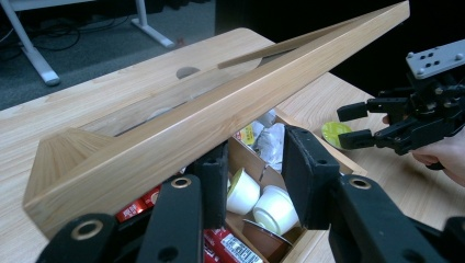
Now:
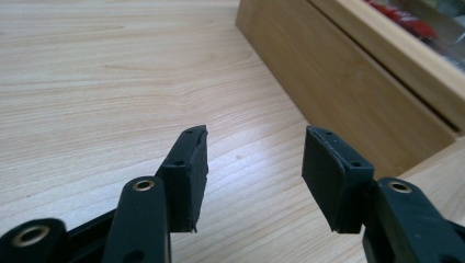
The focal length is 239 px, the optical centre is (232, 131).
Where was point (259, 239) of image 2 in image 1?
out of view
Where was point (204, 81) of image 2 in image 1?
out of view
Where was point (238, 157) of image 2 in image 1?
out of view
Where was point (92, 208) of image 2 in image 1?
out of view
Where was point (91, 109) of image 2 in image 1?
out of view
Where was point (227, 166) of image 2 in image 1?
out of view
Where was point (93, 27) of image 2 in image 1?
out of view
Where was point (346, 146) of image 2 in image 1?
on the gripper
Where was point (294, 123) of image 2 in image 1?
out of view
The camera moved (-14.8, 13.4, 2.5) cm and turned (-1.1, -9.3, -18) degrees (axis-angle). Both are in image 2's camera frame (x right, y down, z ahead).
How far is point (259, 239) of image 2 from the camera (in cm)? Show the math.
Match in image 1: out of view, so can't triangulate
Depth by eye ≈ 14.0 cm
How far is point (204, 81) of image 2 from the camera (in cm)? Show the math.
Match in image 1: out of view, so can't triangulate
Depth by eye ≈ 21.0 cm
